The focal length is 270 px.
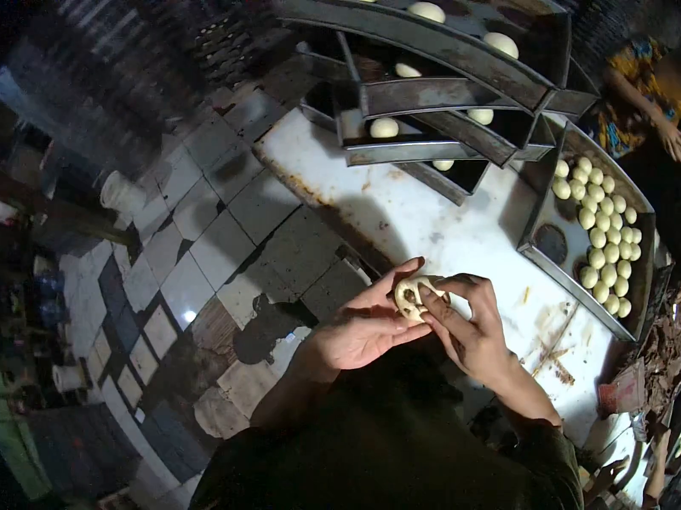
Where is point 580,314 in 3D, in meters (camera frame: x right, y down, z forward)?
(0.514, 0.128, 0.383)

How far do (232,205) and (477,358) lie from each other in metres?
1.624

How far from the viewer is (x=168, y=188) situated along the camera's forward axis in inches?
67.28

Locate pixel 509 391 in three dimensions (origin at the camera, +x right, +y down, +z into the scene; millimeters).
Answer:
(194, 160, 232)

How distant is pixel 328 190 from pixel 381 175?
0.361 feet

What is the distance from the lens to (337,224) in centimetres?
51.0

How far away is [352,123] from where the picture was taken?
1.511ft

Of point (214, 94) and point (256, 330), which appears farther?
point (214, 94)

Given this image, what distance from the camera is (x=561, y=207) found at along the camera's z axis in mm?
435

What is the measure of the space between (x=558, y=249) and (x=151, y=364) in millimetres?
2224

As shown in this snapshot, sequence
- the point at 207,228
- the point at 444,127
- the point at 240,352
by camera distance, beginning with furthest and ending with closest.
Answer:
the point at 207,228 → the point at 240,352 → the point at 444,127

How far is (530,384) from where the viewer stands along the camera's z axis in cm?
24.3

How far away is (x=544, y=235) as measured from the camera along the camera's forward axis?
17.32 inches

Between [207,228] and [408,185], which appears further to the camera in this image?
[207,228]

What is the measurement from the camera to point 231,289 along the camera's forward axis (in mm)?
1458

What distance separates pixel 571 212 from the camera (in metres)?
0.430

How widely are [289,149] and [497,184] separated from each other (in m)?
0.461

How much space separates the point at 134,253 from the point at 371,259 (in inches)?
80.18

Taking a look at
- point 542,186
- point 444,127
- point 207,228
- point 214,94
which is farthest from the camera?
point 214,94

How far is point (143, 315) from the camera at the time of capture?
4.916 ft

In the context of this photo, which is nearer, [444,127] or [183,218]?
[444,127]

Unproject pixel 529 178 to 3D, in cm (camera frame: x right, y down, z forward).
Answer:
(42.7, -17.9, 47.4)

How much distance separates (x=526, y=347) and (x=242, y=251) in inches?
56.47
